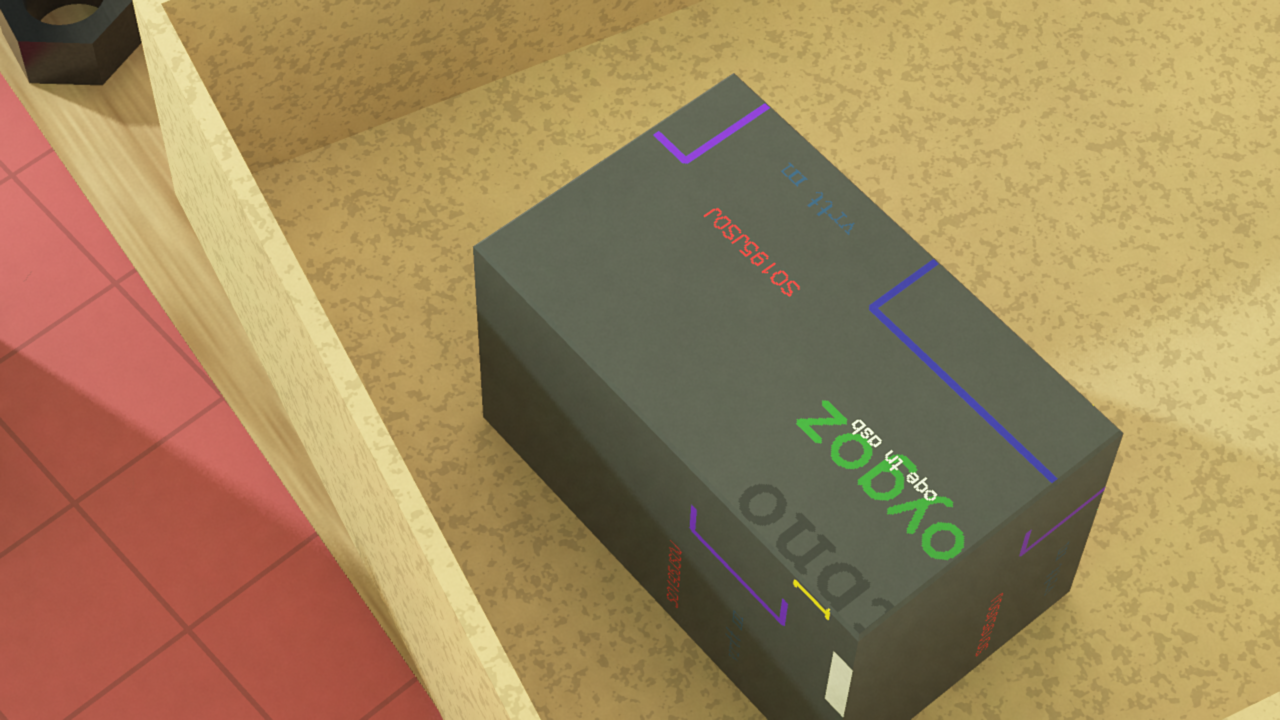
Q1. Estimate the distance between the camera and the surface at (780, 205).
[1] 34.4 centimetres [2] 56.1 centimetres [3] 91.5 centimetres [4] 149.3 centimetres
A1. [2] 56.1 centimetres

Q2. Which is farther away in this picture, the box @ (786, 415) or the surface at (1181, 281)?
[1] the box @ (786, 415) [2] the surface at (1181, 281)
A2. [2] the surface at (1181, 281)

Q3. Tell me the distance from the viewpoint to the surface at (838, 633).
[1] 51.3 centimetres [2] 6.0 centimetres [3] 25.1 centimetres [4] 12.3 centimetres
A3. [1] 51.3 centimetres

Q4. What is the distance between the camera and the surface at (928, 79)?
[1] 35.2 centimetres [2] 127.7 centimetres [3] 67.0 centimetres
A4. [3] 67.0 centimetres

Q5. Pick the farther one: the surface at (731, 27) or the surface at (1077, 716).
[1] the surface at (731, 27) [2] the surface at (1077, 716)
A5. [1] the surface at (731, 27)

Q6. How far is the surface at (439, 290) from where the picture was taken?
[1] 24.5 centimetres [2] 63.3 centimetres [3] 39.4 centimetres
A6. [2] 63.3 centimetres

